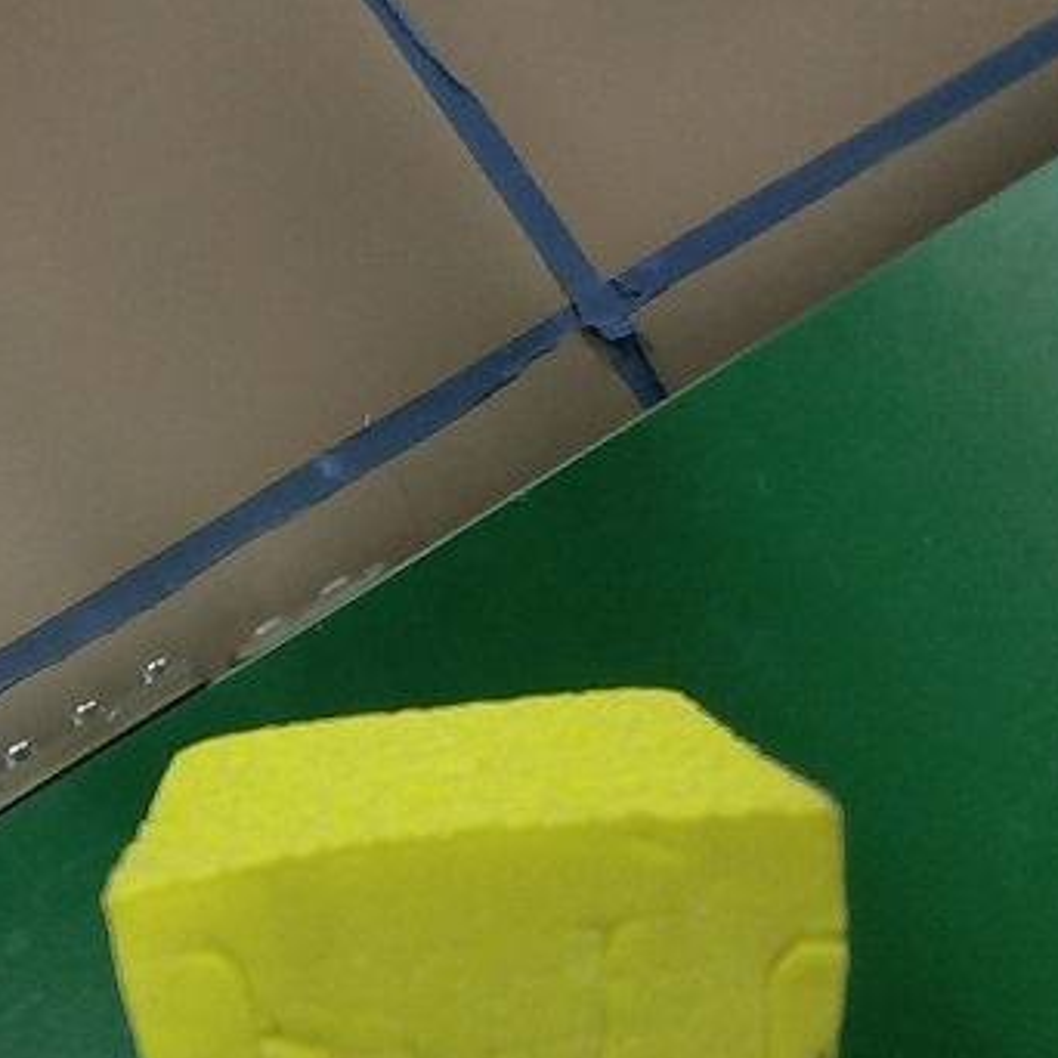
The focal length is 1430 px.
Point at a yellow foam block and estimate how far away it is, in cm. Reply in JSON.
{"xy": [477, 976], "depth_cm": 12.5}
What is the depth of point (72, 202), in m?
0.350
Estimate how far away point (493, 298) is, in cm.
35.3
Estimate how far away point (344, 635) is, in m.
0.265
